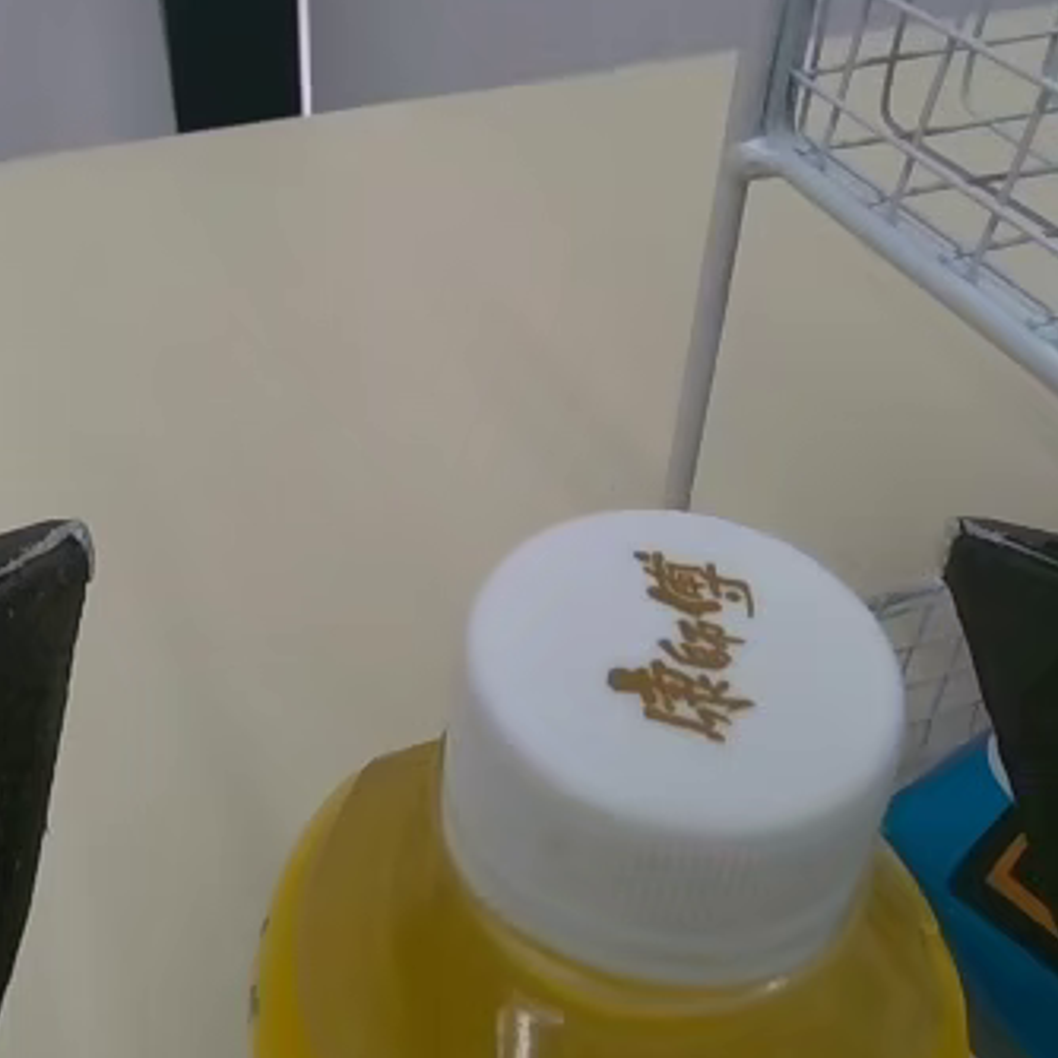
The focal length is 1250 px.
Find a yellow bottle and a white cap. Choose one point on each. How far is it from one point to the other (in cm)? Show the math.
Yellow bottle: at (597, 948), depth ≈ 8.0 cm
White cap: at (676, 733), depth ≈ 7.8 cm
Offset across the image ≈ 1.5 cm
Depth offset = 8.0 - 7.8 = 0.2 cm
Straight-line distance = √(offset across the image² + depth offset²) = √(1.5² + 0.2²) = 1.5 cm
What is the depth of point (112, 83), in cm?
63.4
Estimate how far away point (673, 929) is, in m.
0.078
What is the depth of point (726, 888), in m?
0.076
